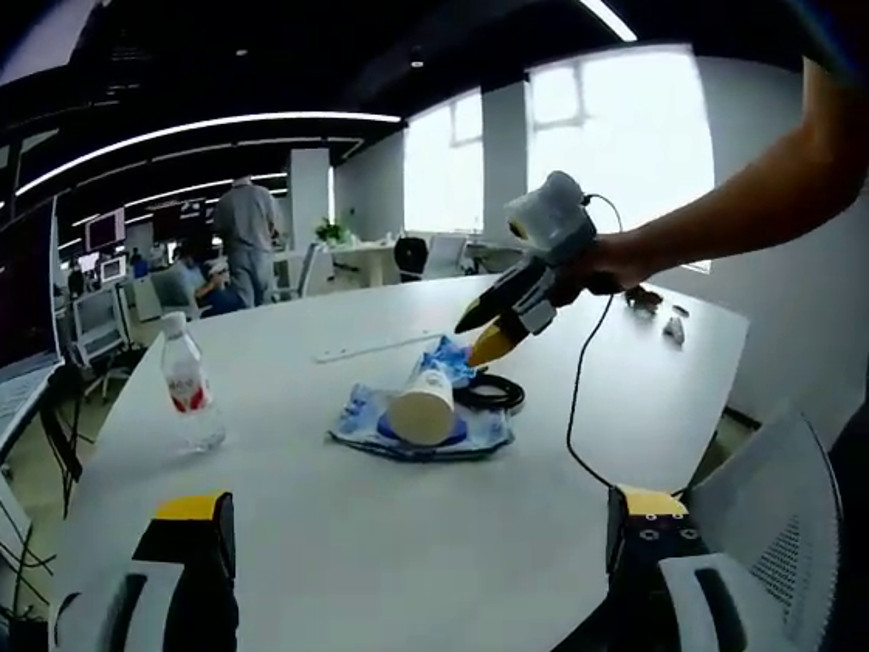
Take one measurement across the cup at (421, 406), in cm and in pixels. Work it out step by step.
Physical span ~ 7.0 cm
Endpoints: (388, 406), (453, 406)
Span in the image = 453 - 388 = 65 px
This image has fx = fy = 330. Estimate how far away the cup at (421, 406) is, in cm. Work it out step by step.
Depth = focal length * physical span / span in the image = 330 * 7.0 / 65 = 35.5 cm
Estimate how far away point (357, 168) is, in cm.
560.7
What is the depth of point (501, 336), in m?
0.293
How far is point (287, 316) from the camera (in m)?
0.920
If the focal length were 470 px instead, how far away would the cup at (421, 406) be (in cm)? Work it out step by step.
Depth = focal length * physical span / span in the image = 470 * 7.0 / 65 = 50.6 cm
